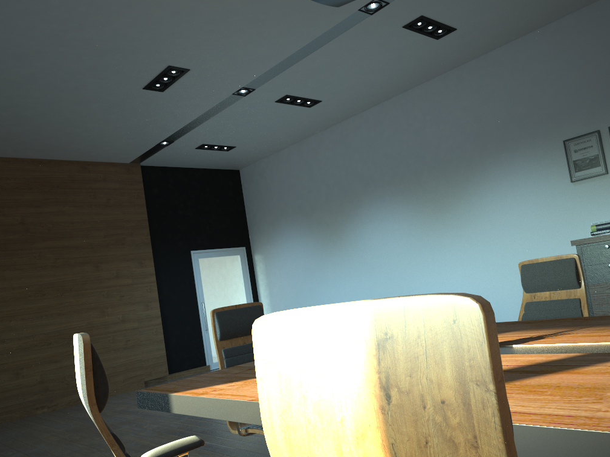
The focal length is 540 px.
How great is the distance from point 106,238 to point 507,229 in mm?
5996

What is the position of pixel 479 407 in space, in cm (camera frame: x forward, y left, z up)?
(53, -17, -18)

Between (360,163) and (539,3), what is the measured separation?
3.39 metres

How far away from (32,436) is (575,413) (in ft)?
20.7

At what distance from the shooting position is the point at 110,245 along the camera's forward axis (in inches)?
338

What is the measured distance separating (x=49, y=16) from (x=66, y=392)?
212 inches

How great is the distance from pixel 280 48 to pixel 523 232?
11.7 feet

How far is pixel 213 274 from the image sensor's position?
9873 mm

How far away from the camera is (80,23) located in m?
4.71

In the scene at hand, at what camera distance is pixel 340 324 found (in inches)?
26.5

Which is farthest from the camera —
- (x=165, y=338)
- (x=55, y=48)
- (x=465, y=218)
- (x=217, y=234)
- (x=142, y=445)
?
(x=217, y=234)

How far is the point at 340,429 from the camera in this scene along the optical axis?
2.21 ft

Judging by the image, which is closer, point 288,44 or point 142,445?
point 142,445

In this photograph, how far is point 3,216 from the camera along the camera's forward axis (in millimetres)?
7635

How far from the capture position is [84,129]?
721 centimetres

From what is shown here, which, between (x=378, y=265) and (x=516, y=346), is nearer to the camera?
(x=516, y=346)

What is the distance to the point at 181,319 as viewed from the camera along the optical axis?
30.3 ft

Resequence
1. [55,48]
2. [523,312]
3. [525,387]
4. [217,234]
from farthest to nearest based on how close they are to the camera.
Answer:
[217,234] > [55,48] > [523,312] > [525,387]

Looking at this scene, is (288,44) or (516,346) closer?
(516,346)

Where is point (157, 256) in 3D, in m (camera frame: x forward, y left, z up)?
(9.18, 2.53, -0.48)

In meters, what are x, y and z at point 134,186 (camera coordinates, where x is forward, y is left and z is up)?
(9.05, 2.87, 0.71)

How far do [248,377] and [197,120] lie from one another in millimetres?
5728

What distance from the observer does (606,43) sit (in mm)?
5753
